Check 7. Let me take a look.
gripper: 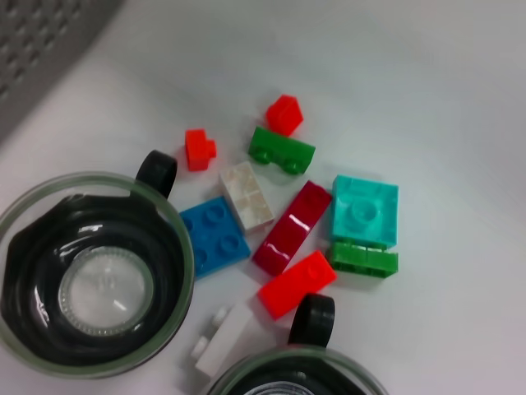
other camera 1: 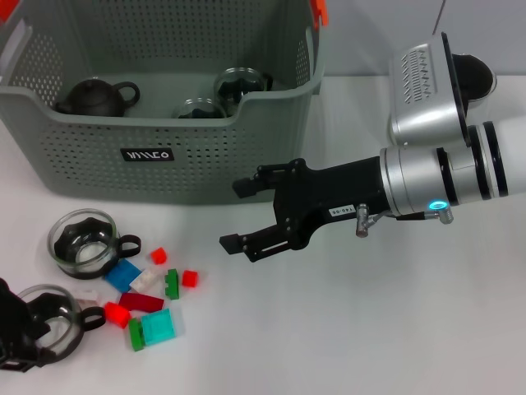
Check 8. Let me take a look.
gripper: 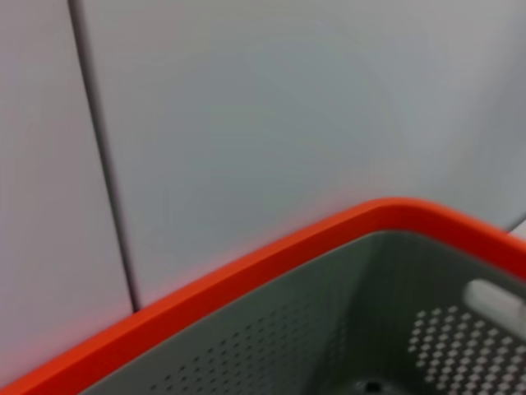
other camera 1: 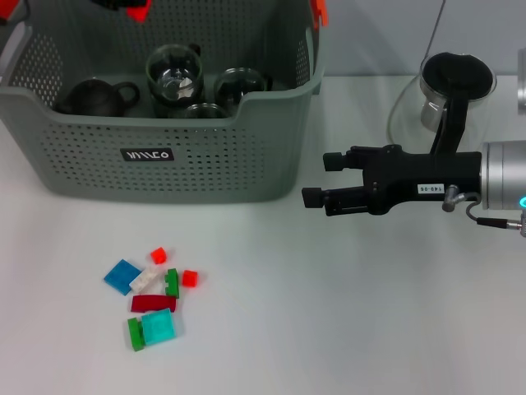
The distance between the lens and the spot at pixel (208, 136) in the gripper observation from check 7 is 25.6cm.
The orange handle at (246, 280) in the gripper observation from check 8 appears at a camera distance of 30.5cm.
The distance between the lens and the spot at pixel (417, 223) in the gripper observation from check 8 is 35.5cm.
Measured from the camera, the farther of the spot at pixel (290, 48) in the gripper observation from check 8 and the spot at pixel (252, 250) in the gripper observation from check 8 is the spot at pixel (252, 250) in the gripper observation from check 8.
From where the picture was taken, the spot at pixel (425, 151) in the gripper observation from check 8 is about 41.2cm away.
